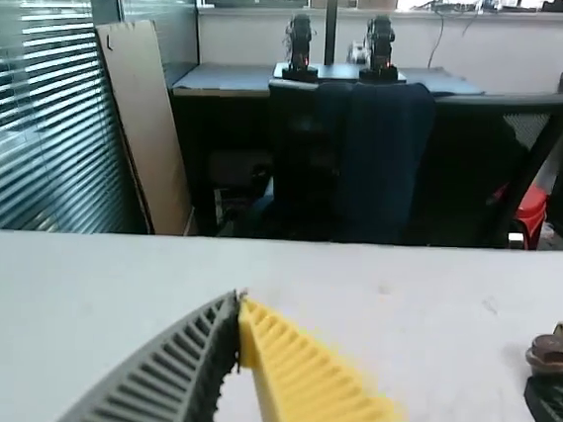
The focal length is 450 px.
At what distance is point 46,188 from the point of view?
2.684 feet

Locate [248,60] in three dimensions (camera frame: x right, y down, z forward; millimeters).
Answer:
(-153, -705, 2088)

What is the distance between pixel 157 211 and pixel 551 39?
70.42 inches

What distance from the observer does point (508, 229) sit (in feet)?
2.704

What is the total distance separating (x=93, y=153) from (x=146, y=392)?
101.2 centimetres

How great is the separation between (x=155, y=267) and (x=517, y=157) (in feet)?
1.893

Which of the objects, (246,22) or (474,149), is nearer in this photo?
(474,149)

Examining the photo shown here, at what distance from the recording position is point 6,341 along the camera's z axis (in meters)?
0.425

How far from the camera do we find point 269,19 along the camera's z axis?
6.553 feet

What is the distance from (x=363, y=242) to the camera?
62.3cm

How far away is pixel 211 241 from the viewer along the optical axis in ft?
1.965

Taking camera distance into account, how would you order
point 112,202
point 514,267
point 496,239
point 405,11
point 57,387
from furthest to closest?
point 405,11 > point 112,202 > point 496,239 > point 514,267 > point 57,387

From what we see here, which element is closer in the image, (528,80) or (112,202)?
(112,202)

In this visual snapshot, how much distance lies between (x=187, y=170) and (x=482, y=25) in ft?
4.553

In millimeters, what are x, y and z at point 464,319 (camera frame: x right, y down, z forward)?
(186, 111, 462)

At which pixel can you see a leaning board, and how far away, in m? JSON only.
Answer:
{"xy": [144, 119], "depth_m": 1.195}

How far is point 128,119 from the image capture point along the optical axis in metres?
1.087

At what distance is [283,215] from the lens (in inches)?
32.57

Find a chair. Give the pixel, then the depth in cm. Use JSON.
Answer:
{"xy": [375, 159], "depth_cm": 59.0}
